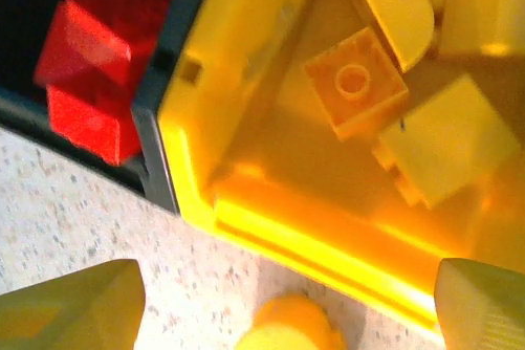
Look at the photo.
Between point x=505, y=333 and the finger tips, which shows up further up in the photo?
the finger tips
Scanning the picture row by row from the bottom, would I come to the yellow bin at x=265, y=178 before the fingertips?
no
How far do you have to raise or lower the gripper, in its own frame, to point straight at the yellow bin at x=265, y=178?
down 1.1 in
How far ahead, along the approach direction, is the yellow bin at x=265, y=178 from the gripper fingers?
3.4 in
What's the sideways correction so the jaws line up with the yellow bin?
left 0.4 in
